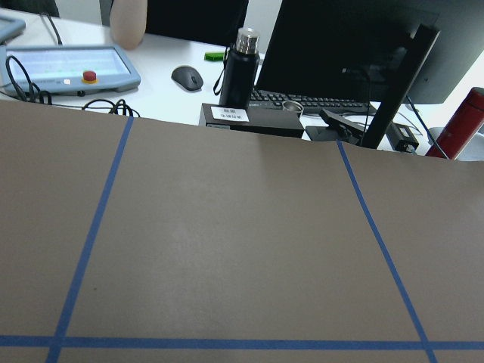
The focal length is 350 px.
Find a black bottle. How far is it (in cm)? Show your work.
Location: (243, 58)
Edges: (232, 107), (249, 28)
Span in pixels = √((249 − 232)² + (107 − 28)²) = 81 px
Real span ≈ 16.9 cm
Distance from the camera = focal length × real span / span in pixels = 350 × 16.9 / 81 = 73.0 cm
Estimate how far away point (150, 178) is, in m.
0.513
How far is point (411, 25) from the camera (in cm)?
68.7
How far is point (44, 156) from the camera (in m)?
0.500
